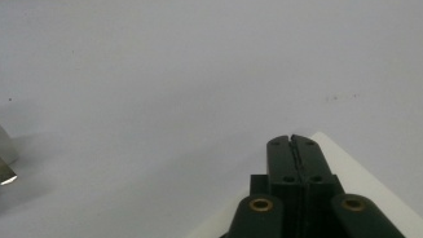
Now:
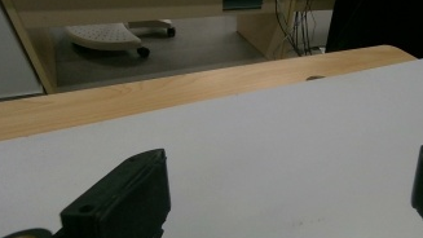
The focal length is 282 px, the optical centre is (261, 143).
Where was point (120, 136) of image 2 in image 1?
[118, 3]
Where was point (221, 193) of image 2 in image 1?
[244, 65]
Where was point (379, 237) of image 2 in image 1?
[420, 114]
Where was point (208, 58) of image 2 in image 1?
out of view
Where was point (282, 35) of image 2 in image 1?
out of view
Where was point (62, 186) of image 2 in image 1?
[58, 54]
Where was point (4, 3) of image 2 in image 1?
out of view
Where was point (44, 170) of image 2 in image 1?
[33, 36]
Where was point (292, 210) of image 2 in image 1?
[325, 85]
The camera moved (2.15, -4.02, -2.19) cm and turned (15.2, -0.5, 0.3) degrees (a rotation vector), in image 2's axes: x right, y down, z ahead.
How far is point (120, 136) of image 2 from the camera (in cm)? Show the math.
Match in image 1: (118, 3)
Lens distortion: small
Corrected for the turn = (118, 3) rotated by (-15.2, 0.5, -0.3) degrees = (133, 88)
Disparity in y = 88 - 136 = -48 px
Pixels from centre = 88 - 143 = -55 px
Depth = (focal length * move down - pixels from centre * move ahead) / disparity = (282 * (-4.02) - (-55) * (-2.19)) / (-48) = (-1133.64 - 120.45) / (-48) = -1254.09 / (-48) = 26.1 cm
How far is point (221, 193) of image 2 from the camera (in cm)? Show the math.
Match in image 1: (244, 65)
Lens distortion: small
Corrected for the turn = (244, 65) rotated by (-15.2, 0.5, -0.3) degrees = (247, 142)
Disparity in y = 142 - 193 = -51 px
Pixels from centre = 142 - 143 = -1 px
Depth = (focal length * move down - pixels from centre * move ahead) / disparity = (282 * (-4.02) - (-1) * (-2.19)) / (-51) = (-1133.64 - 2.19) / (-51) = -1135.83 / (-51) = 22.3 cm
